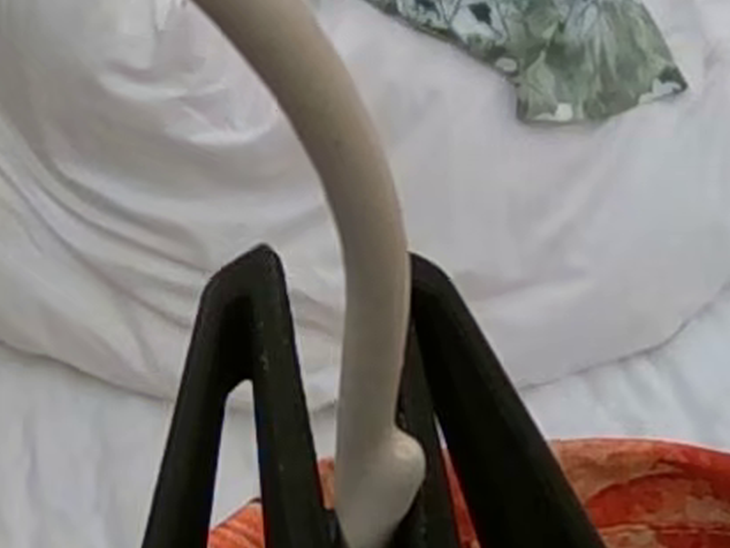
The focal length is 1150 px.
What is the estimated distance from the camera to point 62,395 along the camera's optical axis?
108.2 centimetres

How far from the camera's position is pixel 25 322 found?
1093 millimetres

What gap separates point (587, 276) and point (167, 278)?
0.366 m

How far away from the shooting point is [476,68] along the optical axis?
955mm

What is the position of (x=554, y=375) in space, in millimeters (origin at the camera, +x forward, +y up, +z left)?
(1048, -92, -164)

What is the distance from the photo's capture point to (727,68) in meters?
1.121

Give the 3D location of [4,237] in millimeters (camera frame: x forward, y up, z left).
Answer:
(1080, 35, 347)

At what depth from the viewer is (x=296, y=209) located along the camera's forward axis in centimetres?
97.7

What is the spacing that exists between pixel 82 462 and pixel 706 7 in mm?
793

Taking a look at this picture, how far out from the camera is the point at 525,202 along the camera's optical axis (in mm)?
990

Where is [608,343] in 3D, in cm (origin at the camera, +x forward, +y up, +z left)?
(105.2, -6.4, -21.1)

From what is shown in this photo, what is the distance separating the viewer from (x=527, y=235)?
3.274 feet

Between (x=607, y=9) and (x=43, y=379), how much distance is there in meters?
0.615

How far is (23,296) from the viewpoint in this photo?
1.084 metres

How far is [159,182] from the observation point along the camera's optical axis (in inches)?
39.10
